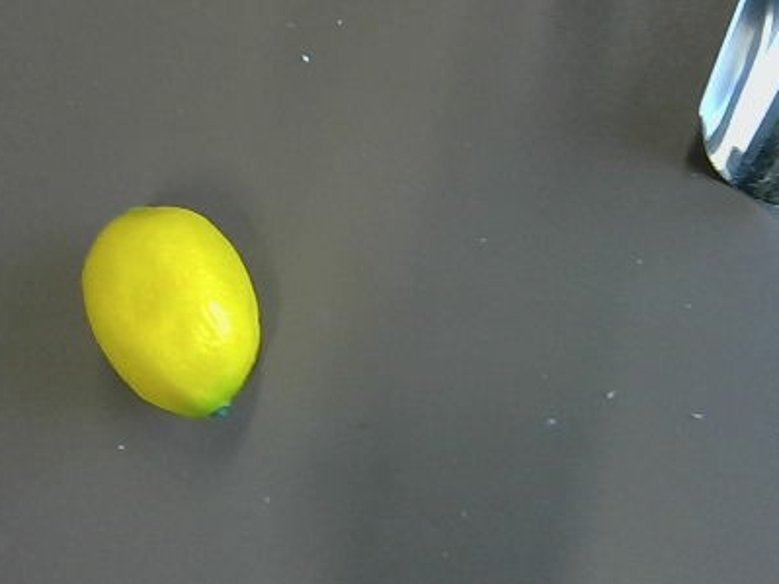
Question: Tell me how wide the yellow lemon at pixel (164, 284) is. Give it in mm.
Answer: 65 mm

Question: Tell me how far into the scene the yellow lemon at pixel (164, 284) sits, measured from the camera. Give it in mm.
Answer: 346 mm

